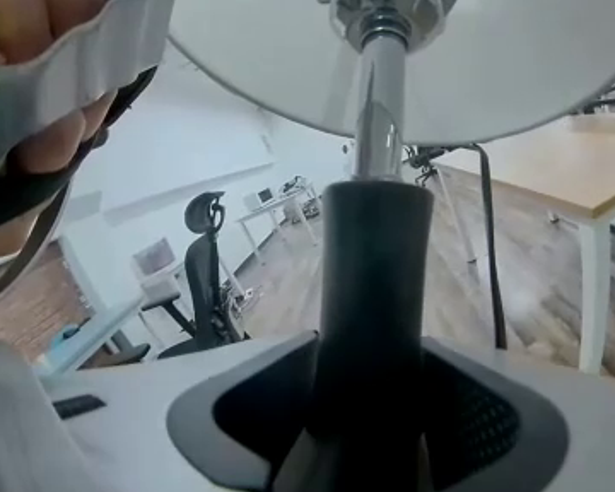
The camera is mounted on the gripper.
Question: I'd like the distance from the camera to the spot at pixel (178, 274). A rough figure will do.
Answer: about 2.35 m

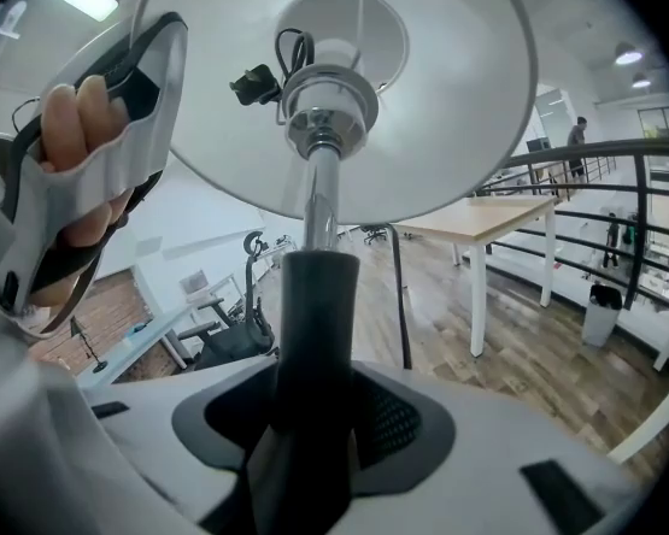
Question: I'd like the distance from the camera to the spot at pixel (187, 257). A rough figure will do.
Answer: about 2.20 m

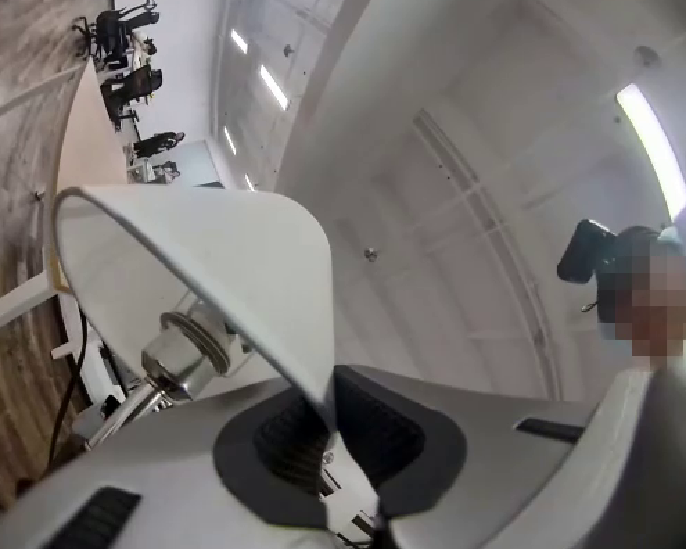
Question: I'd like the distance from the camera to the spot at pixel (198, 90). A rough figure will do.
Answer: about 3.84 m

